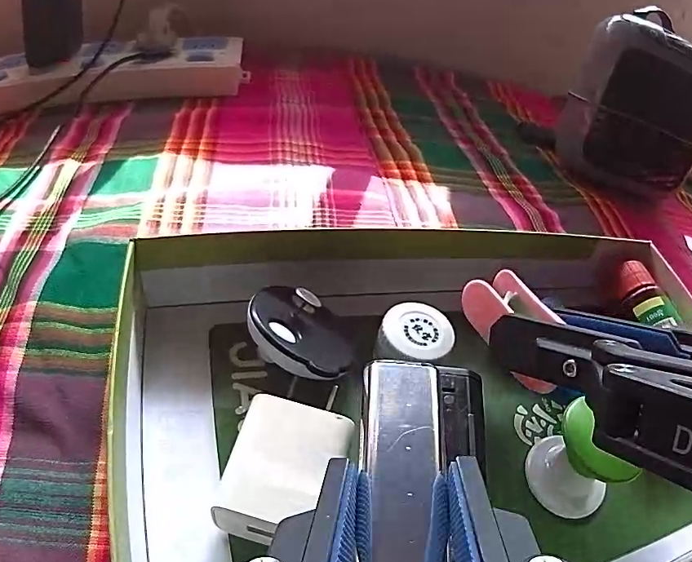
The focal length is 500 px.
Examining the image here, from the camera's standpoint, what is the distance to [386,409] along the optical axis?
128 mm

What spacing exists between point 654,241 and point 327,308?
0.831ft

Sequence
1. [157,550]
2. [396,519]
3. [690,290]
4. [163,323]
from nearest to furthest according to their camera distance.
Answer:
[396,519], [157,550], [163,323], [690,290]

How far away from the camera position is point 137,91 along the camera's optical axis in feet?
1.073

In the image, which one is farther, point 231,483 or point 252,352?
point 252,352

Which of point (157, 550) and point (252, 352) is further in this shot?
point (252, 352)

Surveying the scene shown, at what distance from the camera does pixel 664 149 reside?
31.5 centimetres

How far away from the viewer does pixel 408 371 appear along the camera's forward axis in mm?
139

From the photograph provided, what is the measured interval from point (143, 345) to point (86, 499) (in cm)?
6.1

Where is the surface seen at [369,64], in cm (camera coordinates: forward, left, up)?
(44.2, -1.8, 20.4)

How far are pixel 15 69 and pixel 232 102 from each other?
18.9 cm

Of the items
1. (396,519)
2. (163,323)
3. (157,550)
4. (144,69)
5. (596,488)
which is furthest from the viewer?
(144,69)

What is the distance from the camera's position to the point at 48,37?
30.4 cm

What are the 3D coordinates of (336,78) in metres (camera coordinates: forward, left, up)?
(0.405, 0.011, 0.173)

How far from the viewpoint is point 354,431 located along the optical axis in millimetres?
146

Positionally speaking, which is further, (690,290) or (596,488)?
(690,290)

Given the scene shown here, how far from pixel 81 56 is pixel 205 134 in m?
0.154

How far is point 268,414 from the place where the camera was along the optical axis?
14.3cm

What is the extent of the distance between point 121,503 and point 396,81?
0.404 metres

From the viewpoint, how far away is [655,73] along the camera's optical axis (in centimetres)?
28.5

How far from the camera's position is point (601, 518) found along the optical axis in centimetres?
15.1

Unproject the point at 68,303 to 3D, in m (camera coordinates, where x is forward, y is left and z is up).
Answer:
(0.186, 0.115, -0.006)

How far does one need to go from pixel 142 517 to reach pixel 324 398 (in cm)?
7.0
